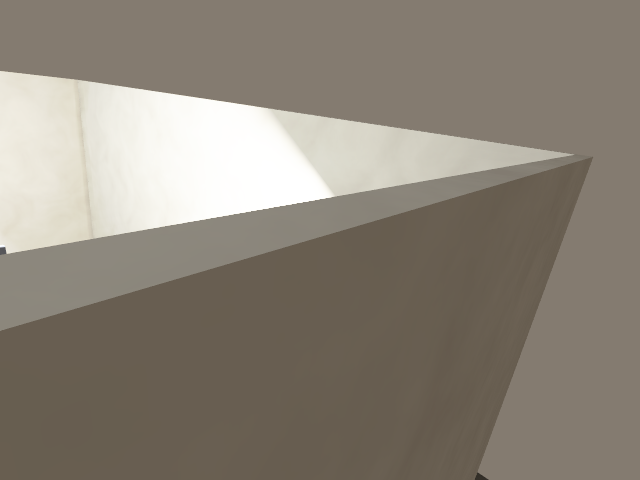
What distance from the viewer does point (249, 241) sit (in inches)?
6.56

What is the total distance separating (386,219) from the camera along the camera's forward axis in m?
0.23

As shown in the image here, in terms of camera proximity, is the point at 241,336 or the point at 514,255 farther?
the point at 514,255

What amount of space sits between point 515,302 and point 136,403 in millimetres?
925

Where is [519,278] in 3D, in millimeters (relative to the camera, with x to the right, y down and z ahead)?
(434, 84, 803)

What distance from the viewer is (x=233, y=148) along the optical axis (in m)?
2.50

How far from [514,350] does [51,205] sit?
470.1cm

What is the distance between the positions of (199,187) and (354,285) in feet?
9.26

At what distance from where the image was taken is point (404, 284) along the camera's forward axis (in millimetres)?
291

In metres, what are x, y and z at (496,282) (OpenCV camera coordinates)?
(0.288, 0.069, 0.602)

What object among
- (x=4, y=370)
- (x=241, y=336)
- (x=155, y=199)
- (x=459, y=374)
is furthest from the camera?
(x=155, y=199)

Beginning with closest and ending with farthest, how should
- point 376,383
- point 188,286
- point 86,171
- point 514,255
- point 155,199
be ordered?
1. point 188,286
2. point 376,383
3. point 514,255
4. point 155,199
5. point 86,171

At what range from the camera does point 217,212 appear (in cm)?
276.0

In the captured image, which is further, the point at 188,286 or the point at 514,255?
the point at 514,255

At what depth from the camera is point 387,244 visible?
245 millimetres

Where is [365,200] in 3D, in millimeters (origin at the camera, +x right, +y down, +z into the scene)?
(33, -29, 268)

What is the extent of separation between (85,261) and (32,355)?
40 mm

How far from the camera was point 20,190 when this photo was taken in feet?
12.67

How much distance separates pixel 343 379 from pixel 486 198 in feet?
0.84

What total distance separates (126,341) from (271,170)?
88.32 inches

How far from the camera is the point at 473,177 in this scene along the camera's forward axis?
0.45m

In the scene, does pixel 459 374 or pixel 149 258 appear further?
pixel 459 374

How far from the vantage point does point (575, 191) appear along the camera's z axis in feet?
3.91
